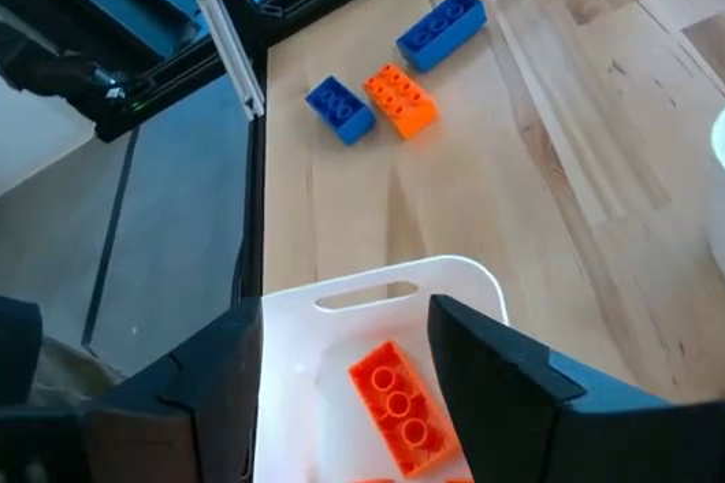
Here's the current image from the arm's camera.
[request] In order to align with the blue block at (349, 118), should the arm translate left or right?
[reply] right
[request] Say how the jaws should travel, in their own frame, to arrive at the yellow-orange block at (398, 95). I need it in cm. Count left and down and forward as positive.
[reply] (-6.1, -3.9, 26.4)
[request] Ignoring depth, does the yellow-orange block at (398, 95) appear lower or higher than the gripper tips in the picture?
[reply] higher
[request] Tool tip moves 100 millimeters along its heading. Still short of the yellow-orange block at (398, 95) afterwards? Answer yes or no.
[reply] yes
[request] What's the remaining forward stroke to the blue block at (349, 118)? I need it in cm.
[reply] 27.2
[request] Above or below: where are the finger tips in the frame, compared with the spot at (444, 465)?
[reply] above
